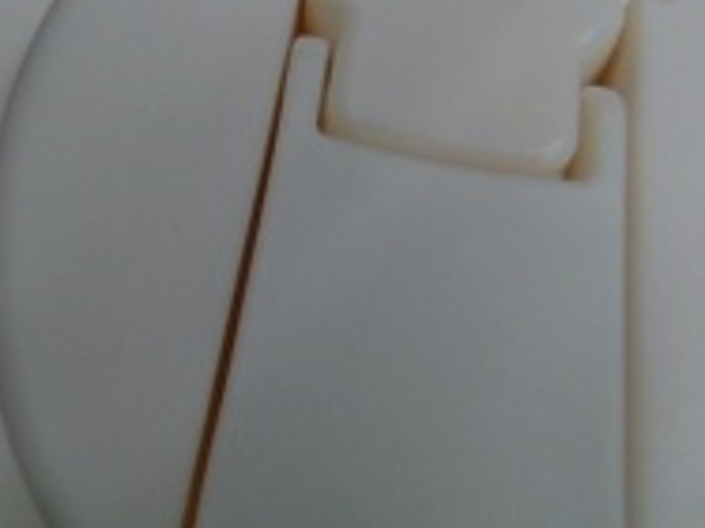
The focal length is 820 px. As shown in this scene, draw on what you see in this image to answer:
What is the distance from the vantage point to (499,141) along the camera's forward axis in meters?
0.06

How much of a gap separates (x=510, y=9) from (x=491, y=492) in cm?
3.8

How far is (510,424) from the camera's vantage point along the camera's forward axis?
0.181ft

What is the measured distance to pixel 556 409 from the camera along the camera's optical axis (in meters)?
0.06

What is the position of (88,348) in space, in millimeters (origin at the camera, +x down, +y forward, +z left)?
(6, 55, 18)

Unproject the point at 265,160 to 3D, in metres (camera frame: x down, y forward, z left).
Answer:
(-0.008, 0.061, 0.007)

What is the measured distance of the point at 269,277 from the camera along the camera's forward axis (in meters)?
0.06

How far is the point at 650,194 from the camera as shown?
62mm

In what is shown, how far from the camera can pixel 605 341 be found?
58 millimetres

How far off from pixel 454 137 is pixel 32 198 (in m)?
0.03

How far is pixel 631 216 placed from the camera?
2.43 inches

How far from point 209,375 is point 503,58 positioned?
0.03 m

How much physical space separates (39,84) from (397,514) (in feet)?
0.14

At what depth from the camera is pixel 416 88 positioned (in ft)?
0.21

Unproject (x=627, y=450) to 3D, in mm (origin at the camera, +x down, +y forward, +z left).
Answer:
(12, 56, -18)

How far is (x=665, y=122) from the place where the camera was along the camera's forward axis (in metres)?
0.07

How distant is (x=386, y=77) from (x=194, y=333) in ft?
0.08
